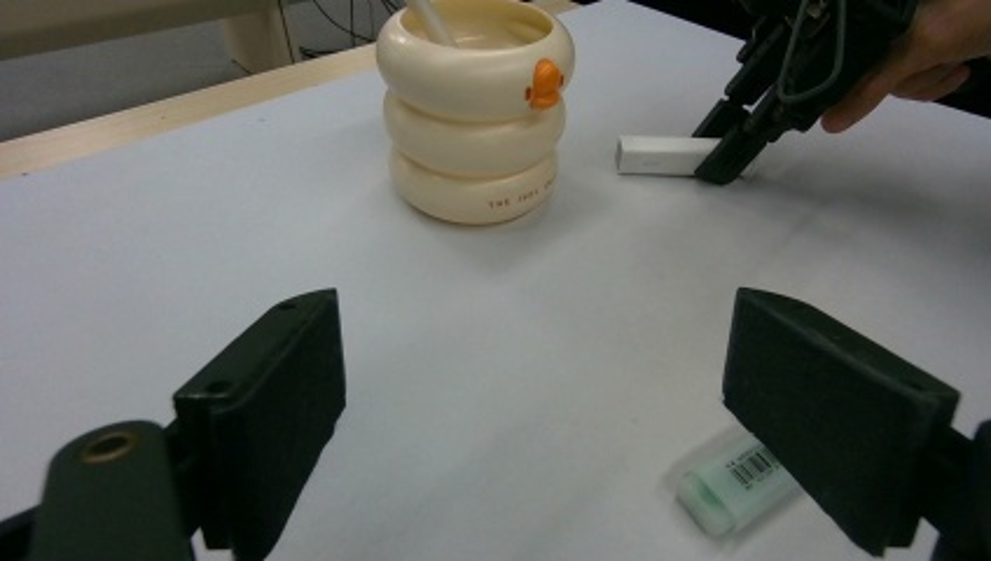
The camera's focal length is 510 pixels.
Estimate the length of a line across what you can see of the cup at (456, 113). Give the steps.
Real size ≈ 9.5 cm
Edges: (384, 113), (564, 113)
Apparent size = 564 - 384 = 180 px
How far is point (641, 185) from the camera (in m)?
0.334
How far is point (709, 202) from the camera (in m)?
0.325
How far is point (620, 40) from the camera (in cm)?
51.3
